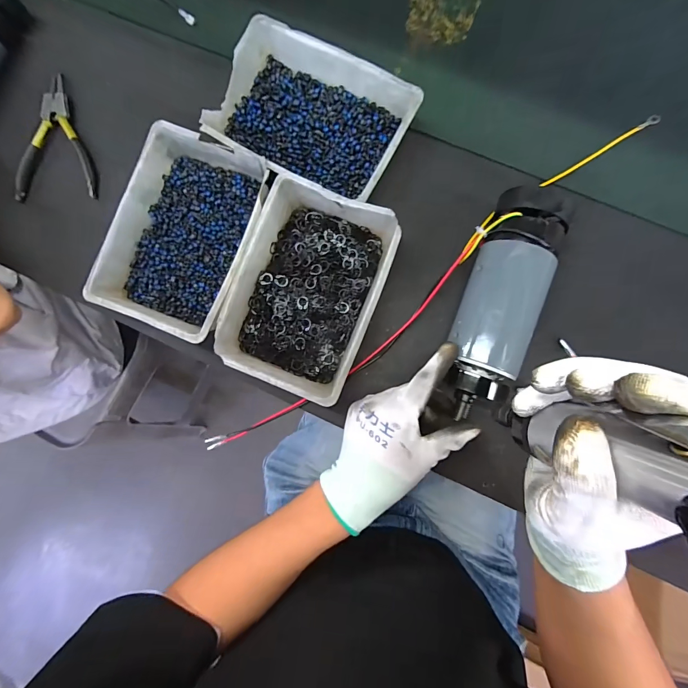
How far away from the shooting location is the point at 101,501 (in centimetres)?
124.4

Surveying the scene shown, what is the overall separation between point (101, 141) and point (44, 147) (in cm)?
6.8

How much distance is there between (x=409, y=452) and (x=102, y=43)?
1.990 feet

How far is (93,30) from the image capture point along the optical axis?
1.402 feet

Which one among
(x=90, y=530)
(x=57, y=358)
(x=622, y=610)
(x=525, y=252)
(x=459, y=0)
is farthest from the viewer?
(x=90, y=530)

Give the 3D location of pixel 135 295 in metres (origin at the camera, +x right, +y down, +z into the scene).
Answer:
(-0.237, -0.055, 0.391)

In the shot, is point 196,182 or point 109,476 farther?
point 109,476

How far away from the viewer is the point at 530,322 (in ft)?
1.072

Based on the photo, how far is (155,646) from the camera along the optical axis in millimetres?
268

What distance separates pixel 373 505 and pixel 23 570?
1.588m

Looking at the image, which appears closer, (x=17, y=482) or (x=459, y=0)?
(x=459, y=0)

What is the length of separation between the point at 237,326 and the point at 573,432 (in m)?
0.311

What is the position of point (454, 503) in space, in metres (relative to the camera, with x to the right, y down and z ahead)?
(0.163, 0.235, 0.509)

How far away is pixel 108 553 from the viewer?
3.919 ft

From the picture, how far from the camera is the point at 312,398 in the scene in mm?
332

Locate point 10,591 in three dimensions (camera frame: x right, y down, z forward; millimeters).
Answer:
(-1151, 856, 1202)

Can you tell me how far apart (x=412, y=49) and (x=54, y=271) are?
0.545 metres

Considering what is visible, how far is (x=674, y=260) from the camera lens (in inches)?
15.07

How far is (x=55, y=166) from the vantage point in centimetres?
43.9

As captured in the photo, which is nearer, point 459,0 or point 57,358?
point 459,0

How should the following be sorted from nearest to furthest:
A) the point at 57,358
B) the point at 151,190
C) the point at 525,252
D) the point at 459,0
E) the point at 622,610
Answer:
the point at 622,610 < the point at 525,252 < the point at 151,190 < the point at 459,0 < the point at 57,358

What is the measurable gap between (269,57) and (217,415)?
98.5cm

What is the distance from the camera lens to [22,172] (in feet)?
1.379
